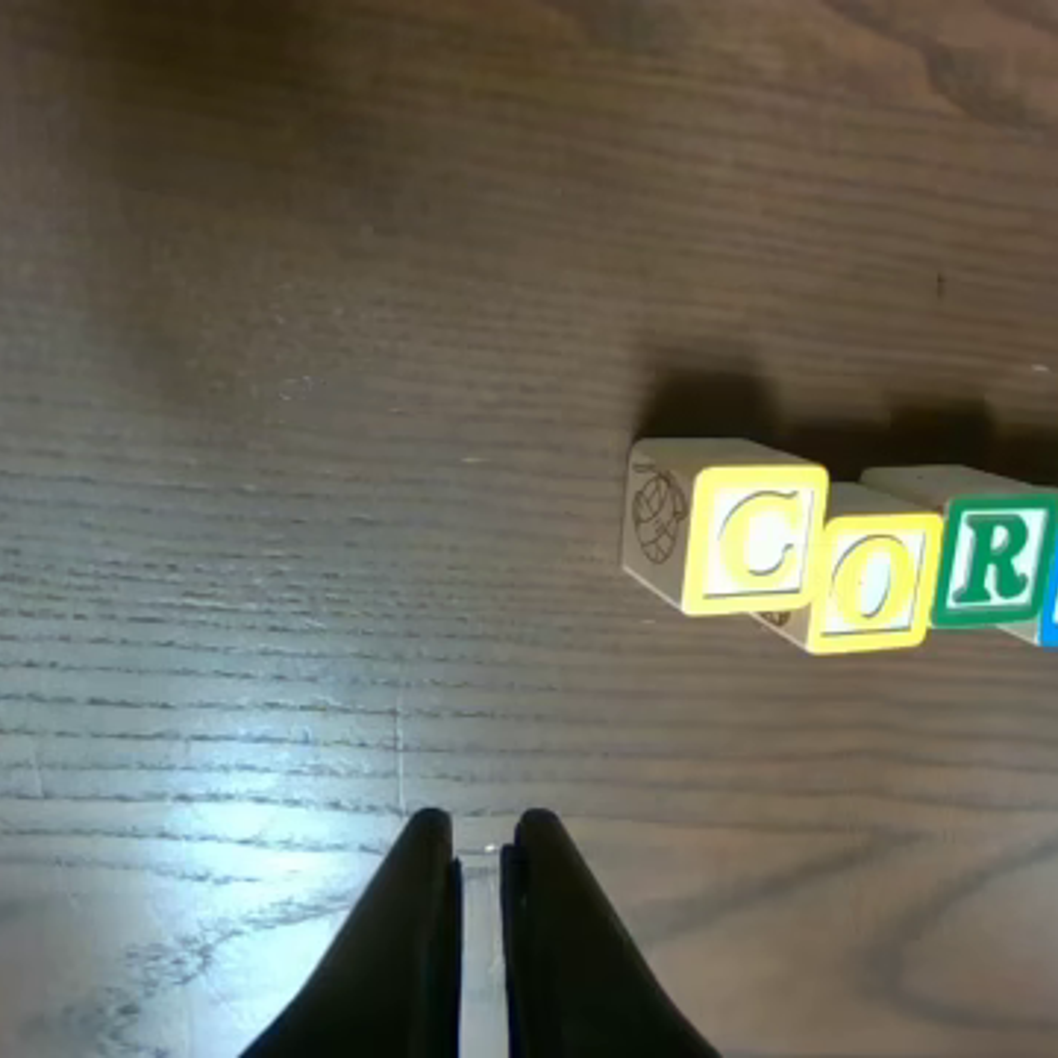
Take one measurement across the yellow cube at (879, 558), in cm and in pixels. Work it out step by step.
Actual size ≈ 3.6 cm
Edges: (824, 653), (912, 504)
Apparent size = sqrt((912 - 824)^2 + (653 - 504)^2) = 173 px
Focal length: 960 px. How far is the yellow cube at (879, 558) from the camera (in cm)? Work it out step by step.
Distance from the camera = focal length * actual size / apparent size = 960 * 3.6 / 173 = 20.0 cm
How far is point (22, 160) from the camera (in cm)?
16.4
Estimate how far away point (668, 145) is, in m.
0.19
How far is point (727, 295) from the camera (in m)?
0.21
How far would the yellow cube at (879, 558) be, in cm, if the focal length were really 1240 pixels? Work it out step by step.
Distance from the camera = focal length * actual size / apparent size = 1240 * 3.6 / 173 = 25.8 cm
